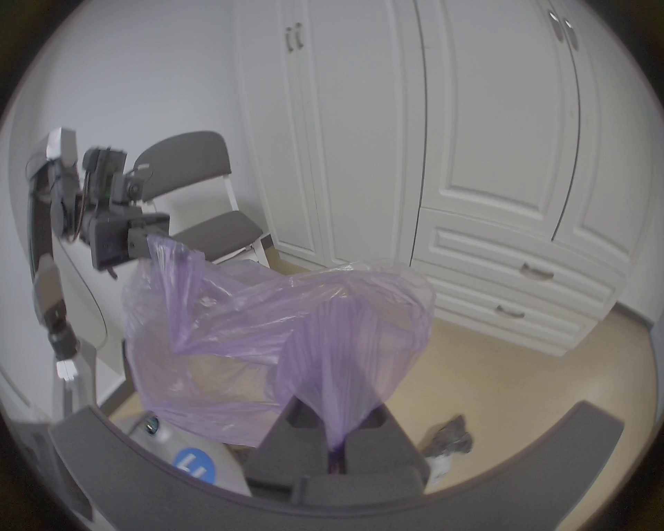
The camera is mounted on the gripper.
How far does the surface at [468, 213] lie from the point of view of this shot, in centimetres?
Looks like 40.6 centimetres.
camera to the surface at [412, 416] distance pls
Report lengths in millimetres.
I'd estimate 404 millimetres.
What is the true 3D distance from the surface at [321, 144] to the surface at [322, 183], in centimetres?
Estimated: 14.2 centimetres.
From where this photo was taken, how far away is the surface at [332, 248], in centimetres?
Roughly 80.1 centimetres from the viewpoint.
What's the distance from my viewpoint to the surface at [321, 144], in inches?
Close to 21.4 inches.
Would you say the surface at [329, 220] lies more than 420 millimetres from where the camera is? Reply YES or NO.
YES
